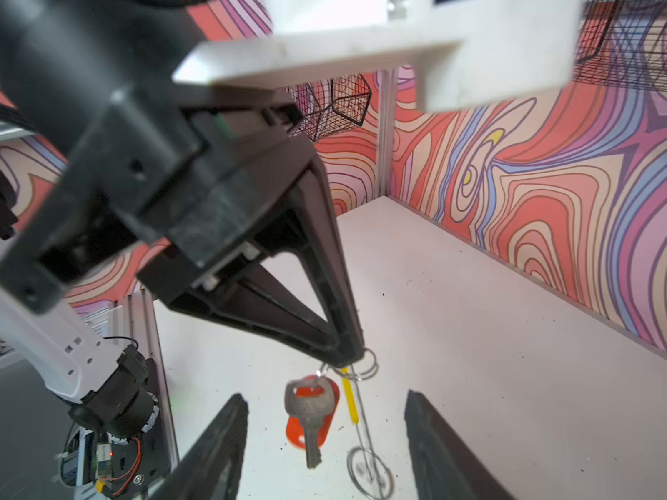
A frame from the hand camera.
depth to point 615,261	20 in
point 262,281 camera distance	5 in
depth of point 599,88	18 in
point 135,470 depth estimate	15 in
